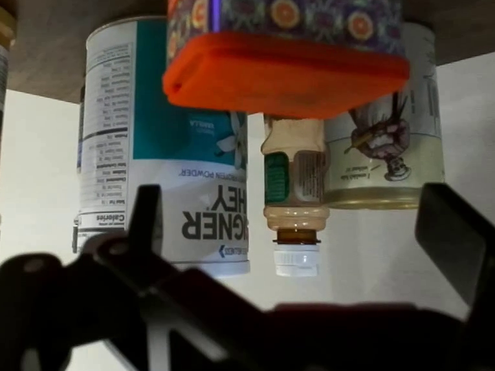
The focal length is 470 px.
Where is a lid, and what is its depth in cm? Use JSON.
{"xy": [295, 256], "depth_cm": 30.2}
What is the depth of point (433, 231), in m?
0.151
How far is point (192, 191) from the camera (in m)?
0.244
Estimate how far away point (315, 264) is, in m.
0.304
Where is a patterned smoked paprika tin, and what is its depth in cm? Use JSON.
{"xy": [286, 46], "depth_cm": 11.9}
